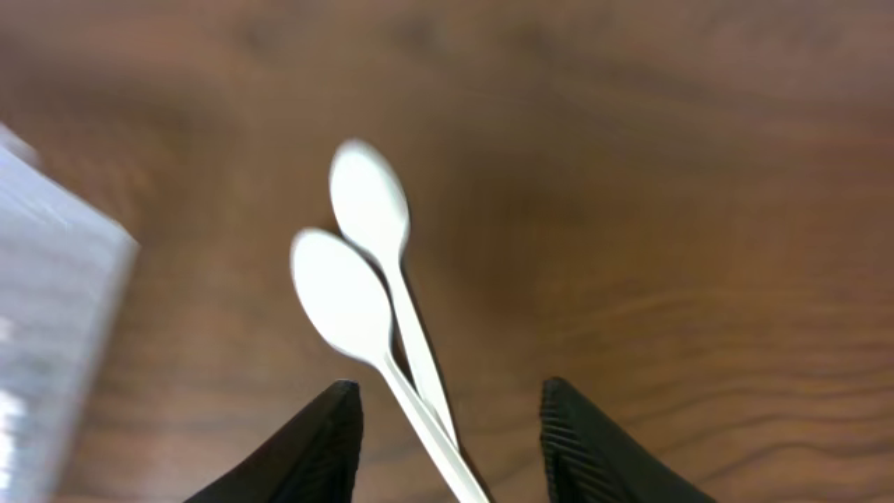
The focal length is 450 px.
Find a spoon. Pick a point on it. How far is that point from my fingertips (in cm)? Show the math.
Where the fingertips would meet: pixel (442, 416), depth ≈ 9.5 cm
Spoon: pixel (365, 186), depth ≈ 24.2 cm
Ahead = object depth - fingertip depth = 24.2 - 9.5 = 14.7 cm
Right of the fingertips ≈ -4.1 cm
Down from the fingertips ≈ -6.8 cm
Distance = √(ahead² + right² + down²) = √(14.7² + (-4.1)² + (-6.8)²) = 16.7 cm
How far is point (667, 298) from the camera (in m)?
0.245
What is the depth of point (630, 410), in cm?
22.9
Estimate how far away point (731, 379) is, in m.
0.238
